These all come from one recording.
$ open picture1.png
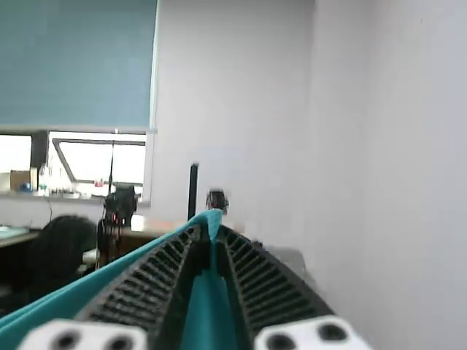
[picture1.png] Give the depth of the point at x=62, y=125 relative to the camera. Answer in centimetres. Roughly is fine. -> 220 cm, roughly.
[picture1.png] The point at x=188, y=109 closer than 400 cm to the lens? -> yep
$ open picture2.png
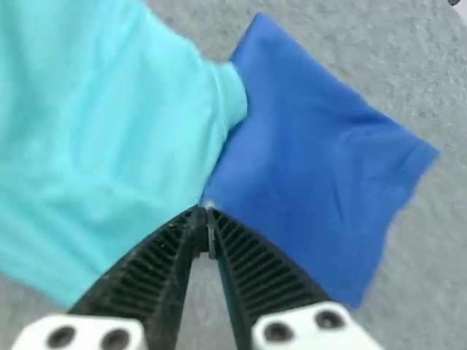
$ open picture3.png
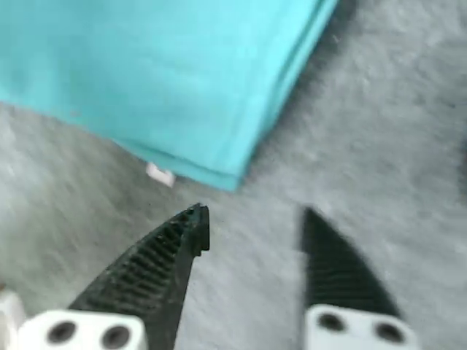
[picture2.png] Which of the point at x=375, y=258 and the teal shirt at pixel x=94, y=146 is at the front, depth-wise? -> The teal shirt at pixel x=94, y=146 is the nearer one.
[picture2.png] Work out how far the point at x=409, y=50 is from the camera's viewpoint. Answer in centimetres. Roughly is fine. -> 33 cm.
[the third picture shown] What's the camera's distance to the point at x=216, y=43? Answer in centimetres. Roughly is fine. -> It's about 17 cm away.
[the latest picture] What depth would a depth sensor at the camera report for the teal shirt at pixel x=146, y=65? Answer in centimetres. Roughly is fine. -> It's 18 cm away.
